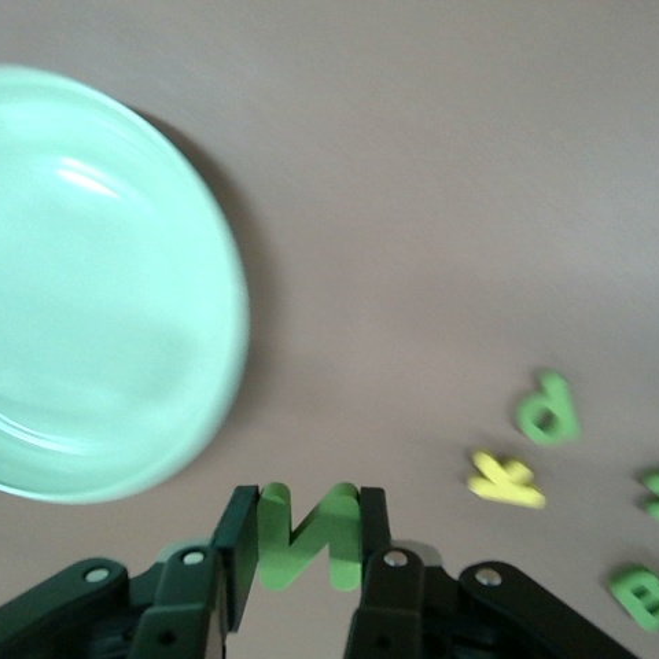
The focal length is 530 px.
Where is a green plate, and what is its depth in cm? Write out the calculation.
Location: (72, 295)
Opposite edges: (72, 80), (72, 501)
Size in the image = 501 - 80 = 421 px
True size: about 19.5 cm
Depth = focal length * true size / size in the image = 530 * 19.5 / 421 = 24.5 cm
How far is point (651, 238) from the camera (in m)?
0.23
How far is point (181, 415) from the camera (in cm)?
26.0
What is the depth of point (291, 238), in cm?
25.1
